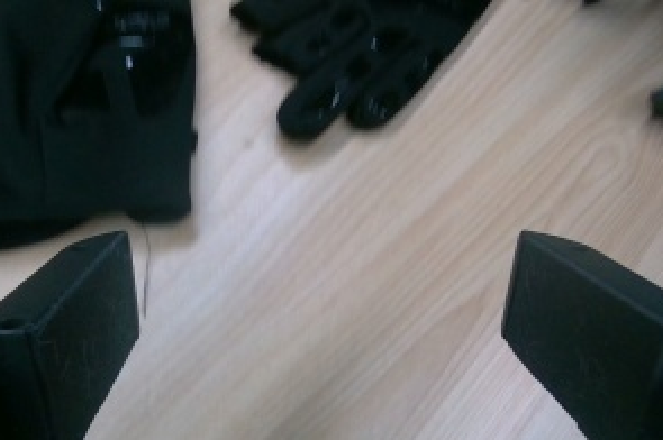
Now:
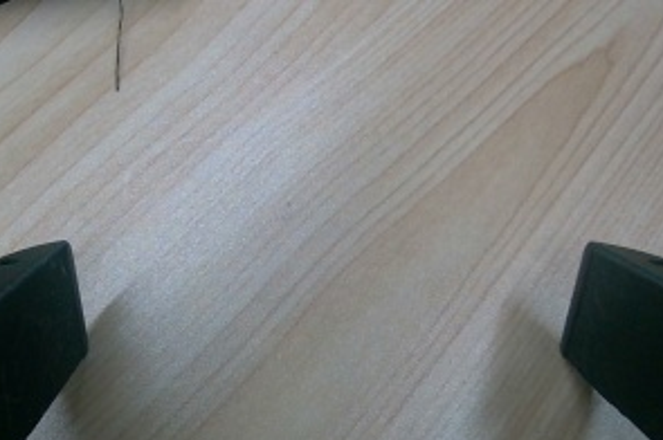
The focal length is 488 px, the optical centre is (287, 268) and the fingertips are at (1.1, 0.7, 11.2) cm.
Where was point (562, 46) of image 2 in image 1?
[450, 293]
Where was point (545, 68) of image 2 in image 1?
[435, 312]
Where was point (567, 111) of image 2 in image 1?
[446, 347]
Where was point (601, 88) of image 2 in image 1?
[471, 329]
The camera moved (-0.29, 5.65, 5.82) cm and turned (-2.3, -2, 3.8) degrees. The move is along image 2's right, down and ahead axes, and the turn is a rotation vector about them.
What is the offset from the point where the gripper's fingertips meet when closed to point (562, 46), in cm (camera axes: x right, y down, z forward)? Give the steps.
In image 1: (450, 293)
Lens distortion: small
Corrected for the turn = (450, 293) rotated by (2.3, 2, -3.8) degrees = (470, 262)
Disparity in y = 262 − 46 = 216 px
Pixels from centre = 262 − 268 = -6 px
Depth = (focal length × move down − pixels from centre × move ahead) ÷ disparity = (488 × 5.65 − (-6) × 5.82) ÷ 216 = (2757.2 − (-34.92)) ÷ 216 = 2792.12 ÷ 216 = 12.9 cm
Right of the camera ≈ 7.4 cm
Down from the camera ≈ -6.0 cm
From the fingertips = (right, down, depth) − fingertips = (7.4, -6.0, 12.9) − (1.1, 0.7, 11.2) = (6.3, -6.7, 1.7) cm
Would closing now pinch that exact spot? no
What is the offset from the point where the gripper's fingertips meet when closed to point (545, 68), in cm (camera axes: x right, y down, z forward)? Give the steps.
In image 1: (435, 312)
Lens distortion: small
Corrected for the turn = (435, 312) rotated by (2.3, 2, -3.8) degrees = (455, 282)
Disparity in y = 282 − 68 = 214 px
Pixels from centre = 282 − 268 = 14 px
Depth = (focal length × move down − pixels from centre × move ahead) ÷ disparity = (488 × 5.65 − 14 × 5.82) ÷ 214 = (2757.2 − 81.48) ÷ 214 = 2675.72 ÷ 214 = 12.5 cm
Right of the camera = (x − centre x) × depth ÷ focal length = (545 − 287) × 12.5 ÷ 488 = 6.6 cm
Down from the camera = (y − centre y) × depth ÷ focal length = (68 − 268) × 12.5 ÷ 488 = -5.1 cm
From the fingertips = (right, down, depth) − fingertips = (6.6, -5.1, 12.5) − (1.1, 0.7, 11.2) = (5.5, -5.8, 1.3) cm
Would closing now pinch that exact spot? no
